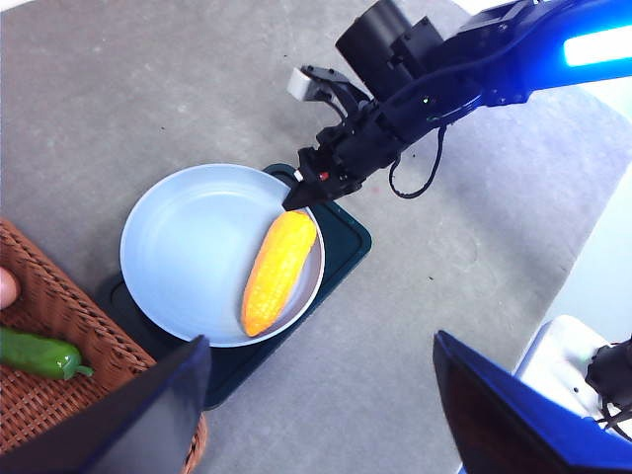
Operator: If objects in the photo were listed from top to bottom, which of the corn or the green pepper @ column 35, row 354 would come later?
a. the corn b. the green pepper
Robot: b
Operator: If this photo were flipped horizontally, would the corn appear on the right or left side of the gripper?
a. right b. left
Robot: a
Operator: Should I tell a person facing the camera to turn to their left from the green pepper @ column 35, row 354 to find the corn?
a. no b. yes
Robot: b
